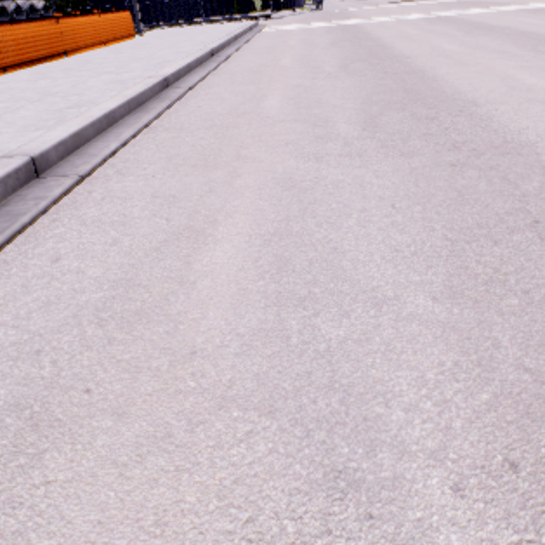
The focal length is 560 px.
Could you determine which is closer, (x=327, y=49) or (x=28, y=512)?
(x=28, y=512)

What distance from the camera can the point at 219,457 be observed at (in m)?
2.02

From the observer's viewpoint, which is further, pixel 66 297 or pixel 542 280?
pixel 66 297

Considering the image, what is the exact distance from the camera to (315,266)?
318 centimetres

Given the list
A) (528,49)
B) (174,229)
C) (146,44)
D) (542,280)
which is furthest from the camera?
(146,44)

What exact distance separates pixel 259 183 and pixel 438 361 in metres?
2.69

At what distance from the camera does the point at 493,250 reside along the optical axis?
10.1 feet

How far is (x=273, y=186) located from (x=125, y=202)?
3.92 feet

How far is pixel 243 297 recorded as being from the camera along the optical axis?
296cm

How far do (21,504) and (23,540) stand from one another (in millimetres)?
150

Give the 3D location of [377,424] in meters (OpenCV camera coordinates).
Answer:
(0.38, 0.53, 2.05)

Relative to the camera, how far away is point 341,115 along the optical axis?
662 cm

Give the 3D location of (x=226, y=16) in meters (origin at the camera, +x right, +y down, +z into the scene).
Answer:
(-3.17, -17.90, 36.94)

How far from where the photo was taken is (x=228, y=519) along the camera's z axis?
70.7 inches

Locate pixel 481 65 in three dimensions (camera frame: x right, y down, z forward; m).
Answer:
(3.67, -3.66, 9.13)

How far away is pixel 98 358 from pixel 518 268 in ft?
7.03

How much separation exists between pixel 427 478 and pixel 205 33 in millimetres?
21097

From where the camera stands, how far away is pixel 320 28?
2128cm

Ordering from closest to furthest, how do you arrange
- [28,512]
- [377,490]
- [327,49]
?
[377,490], [28,512], [327,49]

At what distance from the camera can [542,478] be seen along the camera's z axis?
5.77 ft

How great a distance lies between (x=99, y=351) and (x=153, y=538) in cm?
110

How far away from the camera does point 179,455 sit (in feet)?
6.73

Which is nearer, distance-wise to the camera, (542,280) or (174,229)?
(542,280)
